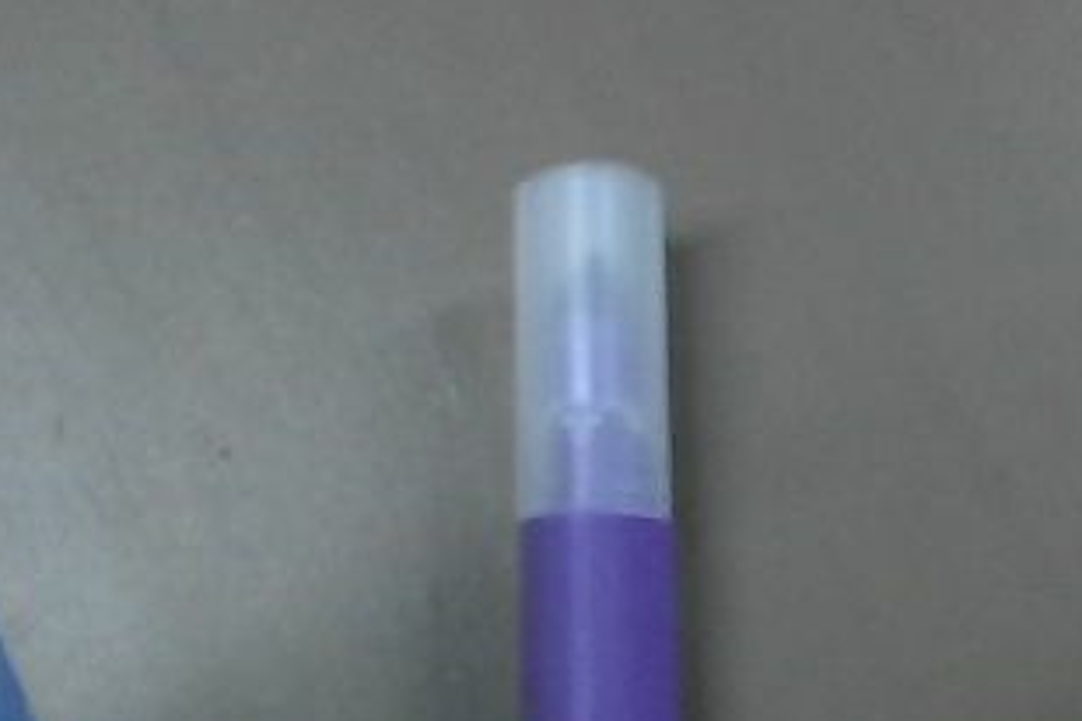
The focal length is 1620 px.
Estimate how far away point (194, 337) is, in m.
0.187
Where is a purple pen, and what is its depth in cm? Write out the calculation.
Pixel: (590, 222)
Edges: (522, 637), (673, 632)
Span in pixels = sqrt((673 - 522)**2 + (637 - 632)**2) = 151 px
Real span ~ 1.5 cm
Distance from the camera = focal length * real span / span in pixels = 1620 * 1.5 / 151 = 16.1 cm
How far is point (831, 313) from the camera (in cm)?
18.4
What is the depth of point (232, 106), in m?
0.194
